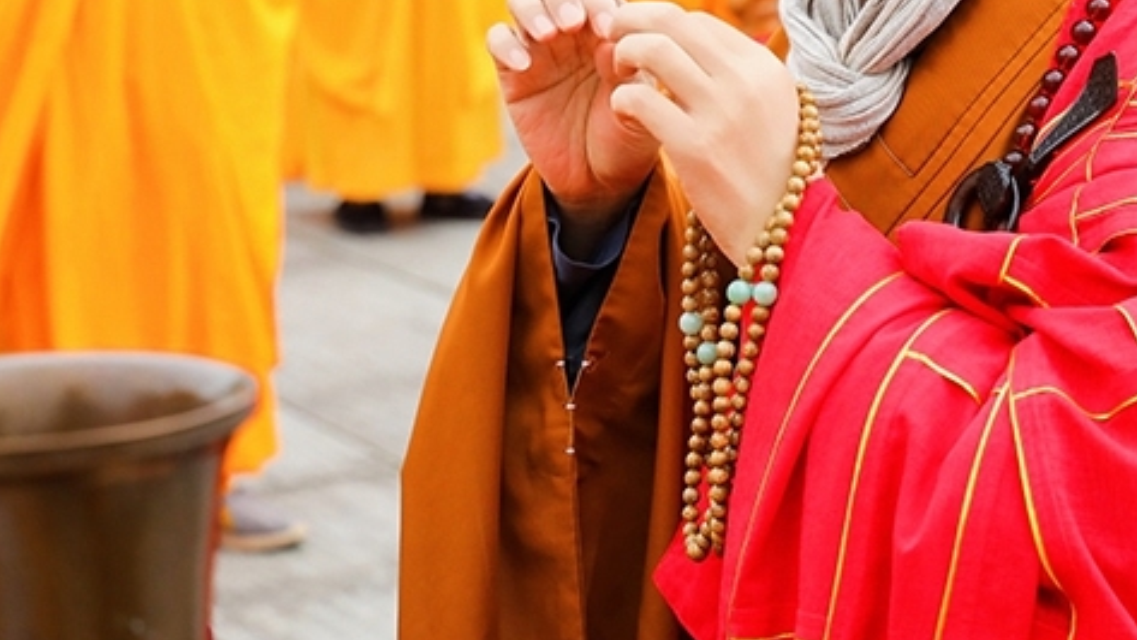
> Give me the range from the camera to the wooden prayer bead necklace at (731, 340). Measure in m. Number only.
2.04
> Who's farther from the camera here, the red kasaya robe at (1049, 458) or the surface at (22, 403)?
red kasaya robe at (1049, 458)
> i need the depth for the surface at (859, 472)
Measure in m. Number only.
1.95
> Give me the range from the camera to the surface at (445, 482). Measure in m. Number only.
2.14
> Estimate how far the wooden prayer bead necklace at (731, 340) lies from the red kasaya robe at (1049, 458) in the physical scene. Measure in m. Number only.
0.21
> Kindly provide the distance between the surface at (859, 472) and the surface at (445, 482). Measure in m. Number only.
0.30
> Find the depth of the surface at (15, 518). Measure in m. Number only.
1.48
